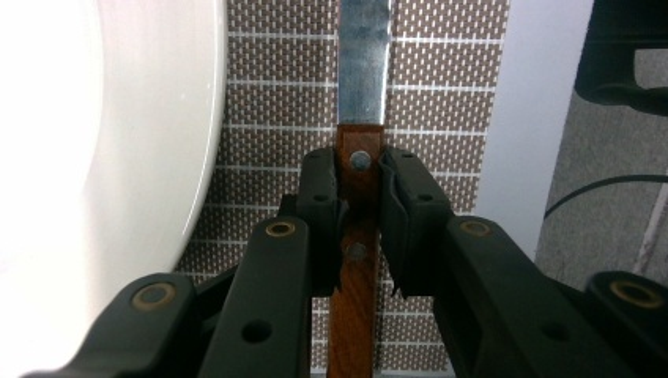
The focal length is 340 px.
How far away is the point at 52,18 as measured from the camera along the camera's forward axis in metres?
0.090

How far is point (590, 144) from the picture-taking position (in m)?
0.692

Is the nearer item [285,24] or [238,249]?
[285,24]

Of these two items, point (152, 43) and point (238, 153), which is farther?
point (238, 153)

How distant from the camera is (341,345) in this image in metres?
0.105

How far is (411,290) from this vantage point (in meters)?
0.082

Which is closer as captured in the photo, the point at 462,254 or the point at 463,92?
the point at 462,254

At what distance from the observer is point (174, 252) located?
90 millimetres

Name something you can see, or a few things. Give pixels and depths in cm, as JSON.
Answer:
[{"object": "white plate", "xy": [96, 158], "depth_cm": 9.9}, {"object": "brown woven placemat", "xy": [441, 95], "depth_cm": 10.1}]

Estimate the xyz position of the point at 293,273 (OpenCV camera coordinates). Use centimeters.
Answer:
(-0.7, 1.5, 6.0)

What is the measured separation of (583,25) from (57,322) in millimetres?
174

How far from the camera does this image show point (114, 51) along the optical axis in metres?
0.089

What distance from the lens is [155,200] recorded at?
0.293 ft

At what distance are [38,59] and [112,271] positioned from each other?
0.063m

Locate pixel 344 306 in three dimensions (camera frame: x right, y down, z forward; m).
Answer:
(0.003, 0.035, 0.102)

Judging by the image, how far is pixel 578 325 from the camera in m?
0.050

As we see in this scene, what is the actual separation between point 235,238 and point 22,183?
0.065 m

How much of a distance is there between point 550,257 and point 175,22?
2.981ft
